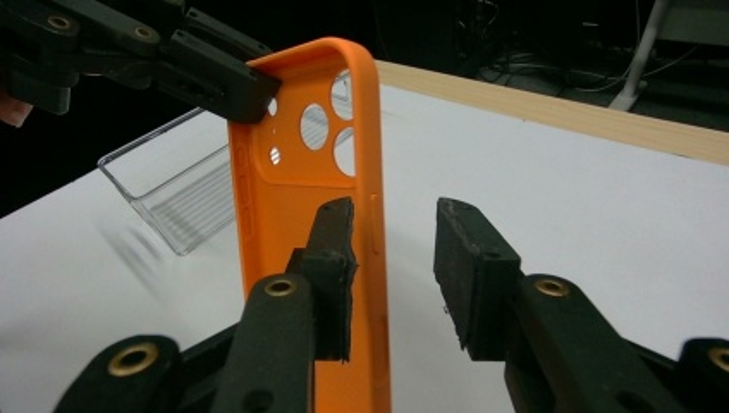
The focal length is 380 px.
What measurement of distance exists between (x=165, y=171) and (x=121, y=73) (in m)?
0.352

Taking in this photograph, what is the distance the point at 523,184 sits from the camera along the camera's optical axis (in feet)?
1.117

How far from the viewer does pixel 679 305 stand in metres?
0.239

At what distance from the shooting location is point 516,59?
1.849 meters

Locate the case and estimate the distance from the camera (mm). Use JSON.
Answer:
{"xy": [294, 197], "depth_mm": 151}

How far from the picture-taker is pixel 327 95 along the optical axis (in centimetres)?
13.3

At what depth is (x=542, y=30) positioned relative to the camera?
5.571 ft

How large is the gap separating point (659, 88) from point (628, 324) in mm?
1746

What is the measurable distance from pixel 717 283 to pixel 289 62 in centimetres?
30.2

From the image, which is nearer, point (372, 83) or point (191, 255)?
point (372, 83)

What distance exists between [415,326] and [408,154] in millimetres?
199

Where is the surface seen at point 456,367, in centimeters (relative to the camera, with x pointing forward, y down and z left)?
(23.3, 10.1, -5.8)

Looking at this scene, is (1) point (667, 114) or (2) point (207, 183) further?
(1) point (667, 114)

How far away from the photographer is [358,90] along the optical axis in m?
0.109

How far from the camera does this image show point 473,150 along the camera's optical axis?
15.27 inches

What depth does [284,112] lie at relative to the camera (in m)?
0.148

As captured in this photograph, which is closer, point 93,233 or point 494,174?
point 494,174

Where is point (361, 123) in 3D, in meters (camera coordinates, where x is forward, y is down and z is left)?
(0.111, -0.025, 0.001)
